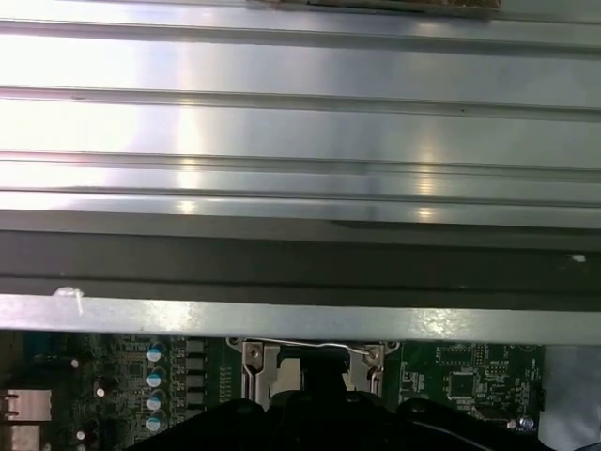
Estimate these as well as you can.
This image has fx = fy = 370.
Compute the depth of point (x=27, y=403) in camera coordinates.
Roughly 19.1 centimeters from the viewpoint.
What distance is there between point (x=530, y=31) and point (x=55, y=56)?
Roughly 30.5 centimeters in a straight line.
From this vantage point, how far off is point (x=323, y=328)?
The camera is 7.1 centimeters from point (x=323, y=328).
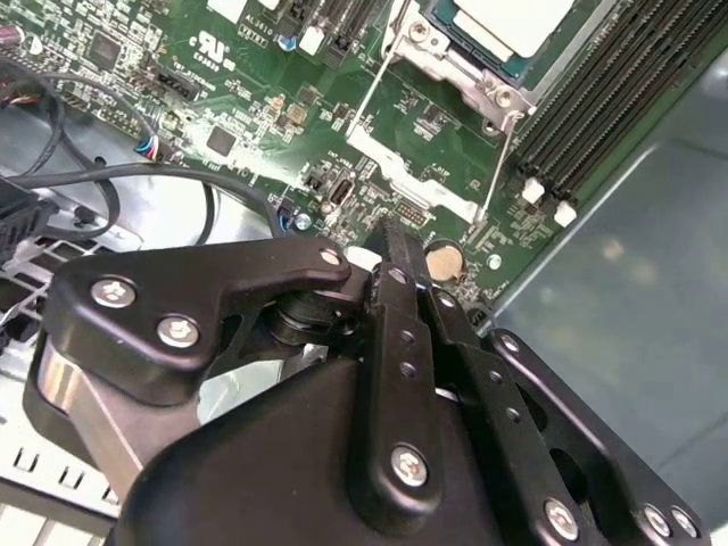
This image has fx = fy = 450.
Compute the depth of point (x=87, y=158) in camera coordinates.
Roughly 20.7 centimeters from the viewpoint.
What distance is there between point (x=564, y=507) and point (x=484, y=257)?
Roughly 17.7 centimeters in a straight line.
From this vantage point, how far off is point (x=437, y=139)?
The camera is 20.9 centimeters from point (x=437, y=139).
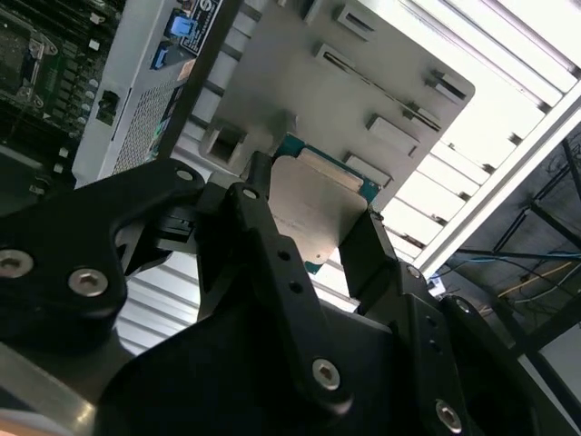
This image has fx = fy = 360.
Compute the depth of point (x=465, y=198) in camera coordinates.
Roughly 42.5 centimeters from the viewpoint.
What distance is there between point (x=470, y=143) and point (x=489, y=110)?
Roughly 3.8 centimeters in a straight line.
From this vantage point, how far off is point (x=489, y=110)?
The camera is 37.5 centimeters from point (x=489, y=110).
